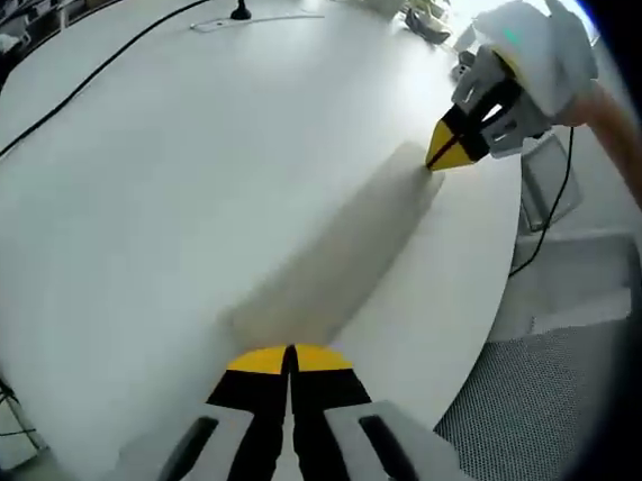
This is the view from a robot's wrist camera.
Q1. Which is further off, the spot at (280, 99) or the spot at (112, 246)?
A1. the spot at (280, 99)

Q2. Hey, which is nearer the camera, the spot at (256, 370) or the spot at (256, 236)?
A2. the spot at (256, 370)

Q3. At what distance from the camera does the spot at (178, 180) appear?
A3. 155 mm

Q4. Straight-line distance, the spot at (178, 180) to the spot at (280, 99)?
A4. 135 mm

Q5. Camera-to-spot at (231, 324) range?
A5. 140 mm

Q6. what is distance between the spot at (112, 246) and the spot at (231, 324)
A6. 106 mm

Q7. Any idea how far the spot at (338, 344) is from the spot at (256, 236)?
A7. 97 mm

